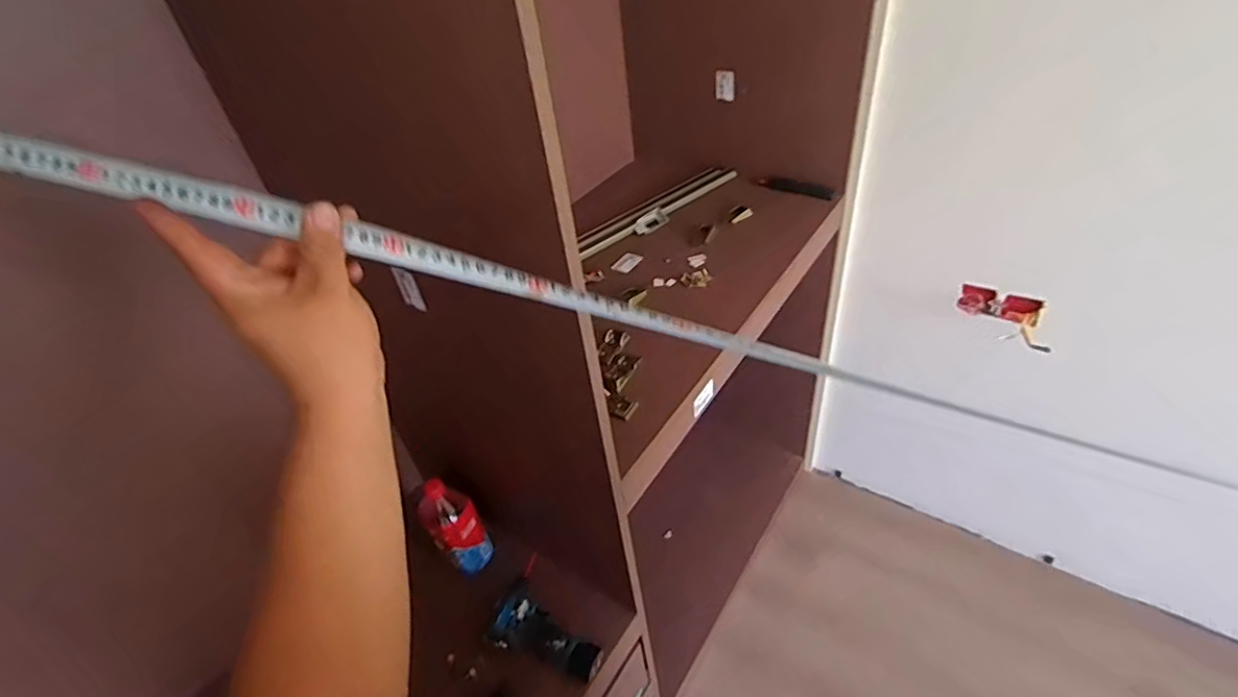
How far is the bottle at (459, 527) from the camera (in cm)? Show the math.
Opposite edges: (425, 481), (485, 567)
Physical size ≈ 18.5 cm
Size in pixels = √((485 − 425)² + (567 − 481)²) = 105 px
Focal length ≈ 590 px
Distance from the camera = focal length × physical size ÷ size in pixels = 590 × 18.5 ÷ 105 = 104.0 cm
